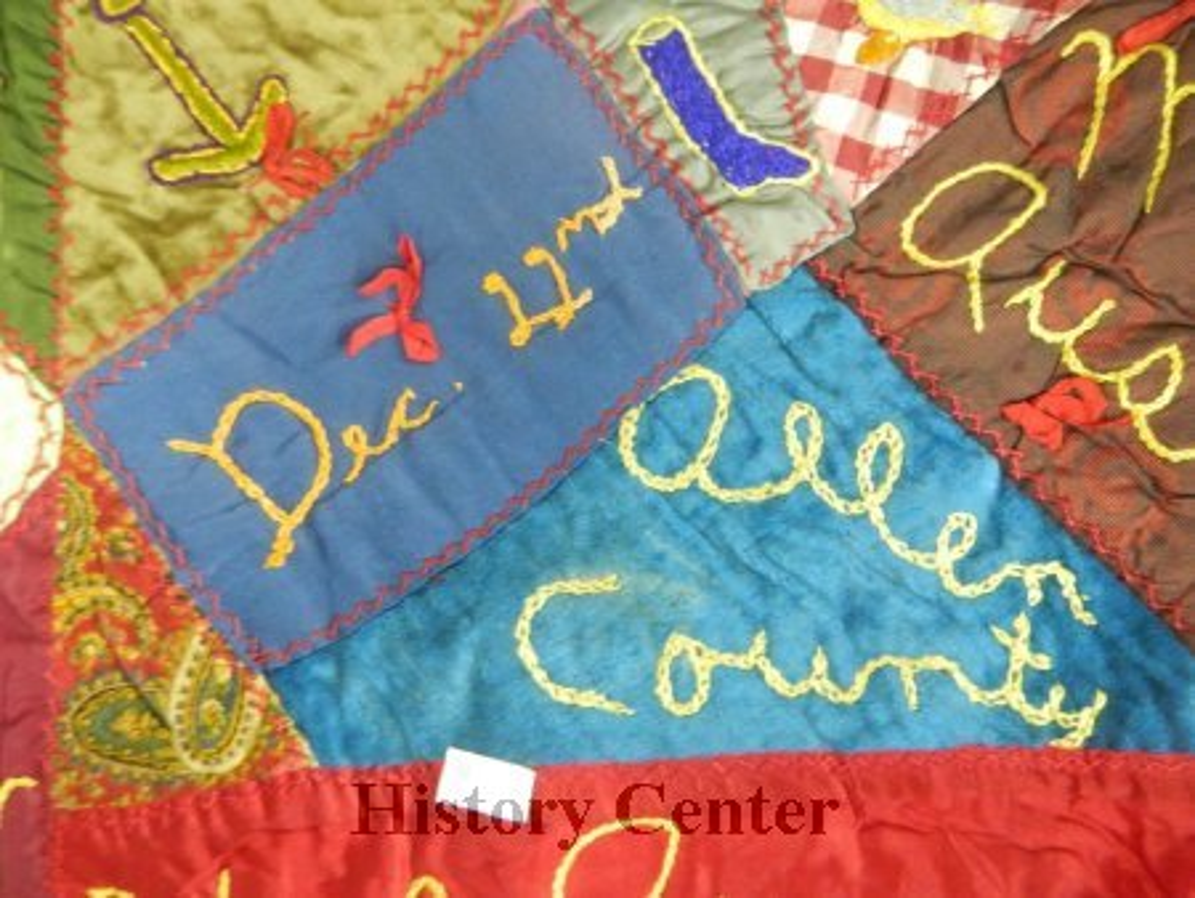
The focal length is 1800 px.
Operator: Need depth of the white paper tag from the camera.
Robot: The distance from the camera to the white paper tag is 40.3 centimetres.
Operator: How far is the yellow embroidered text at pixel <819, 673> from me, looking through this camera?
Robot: From the lens, the yellow embroidered text at pixel <819, 673> is about 42.5 centimetres away.
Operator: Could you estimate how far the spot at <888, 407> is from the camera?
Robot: In camera coordinates, the spot at <888, 407> has a depth of 45.5 centimetres.
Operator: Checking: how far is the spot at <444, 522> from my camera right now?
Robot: Relative to the camera, the spot at <444, 522> sits at a depth of 42.9 centimetres.
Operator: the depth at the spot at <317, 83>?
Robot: The range from the camera to the spot at <317, 83> is 42.1 centimetres.
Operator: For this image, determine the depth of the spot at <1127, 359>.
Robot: The estimated depth of the spot at <1127, 359> from the camera is 44.5 centimetres.
